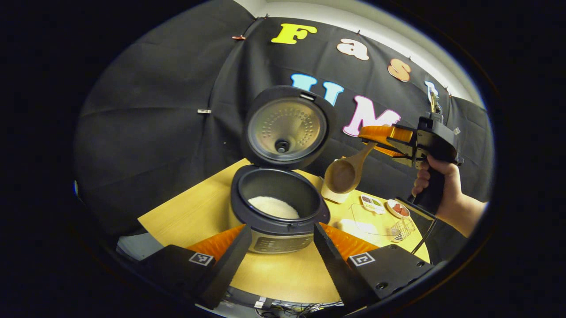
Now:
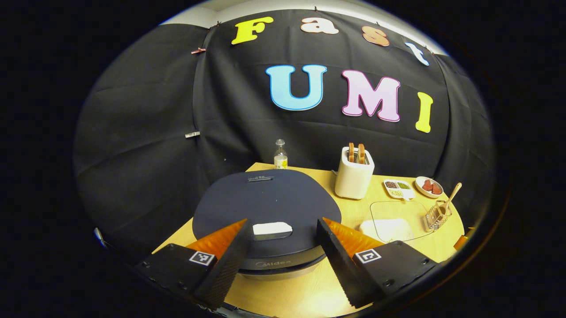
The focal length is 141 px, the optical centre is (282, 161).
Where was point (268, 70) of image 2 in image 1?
[293, 76]
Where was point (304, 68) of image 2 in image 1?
[325, 83]
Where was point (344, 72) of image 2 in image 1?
[356, 97]
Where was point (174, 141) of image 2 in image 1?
[186, 112]
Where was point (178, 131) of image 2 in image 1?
[193, 105]
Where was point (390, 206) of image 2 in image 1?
[363, 214]
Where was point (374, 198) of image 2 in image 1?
[350, 206]
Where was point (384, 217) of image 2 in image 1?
[358, 220]
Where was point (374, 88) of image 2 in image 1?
[376, 117]
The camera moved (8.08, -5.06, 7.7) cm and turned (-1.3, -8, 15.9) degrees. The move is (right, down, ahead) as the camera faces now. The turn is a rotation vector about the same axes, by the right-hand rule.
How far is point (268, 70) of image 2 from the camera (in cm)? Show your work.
In image 1: (293, 76)
Lens distortion: too large to triangulate
Depth by eye ~ 62.9 cm
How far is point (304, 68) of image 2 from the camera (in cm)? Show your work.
In image 1: (325, 83)
Lens distortion: too large to triangulate
Depth by eye ~ 58.4 cm
